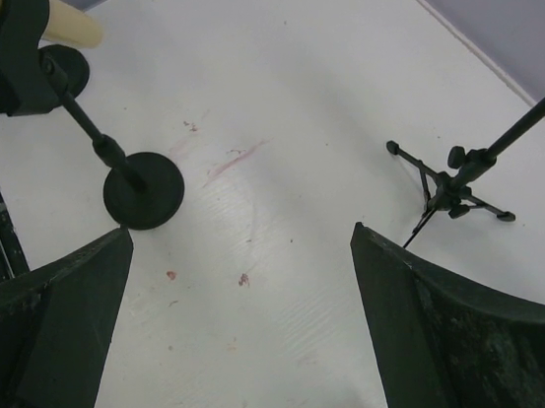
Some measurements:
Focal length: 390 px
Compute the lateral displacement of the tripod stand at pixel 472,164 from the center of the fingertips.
Estimate: 20.6 cm right.
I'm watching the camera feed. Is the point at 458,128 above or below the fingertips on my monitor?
In the photo, the point at 458,128 is above the fingertips.
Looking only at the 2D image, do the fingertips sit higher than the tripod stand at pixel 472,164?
No.
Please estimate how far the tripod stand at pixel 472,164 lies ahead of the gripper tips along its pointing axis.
Around 16.0 cm to go.
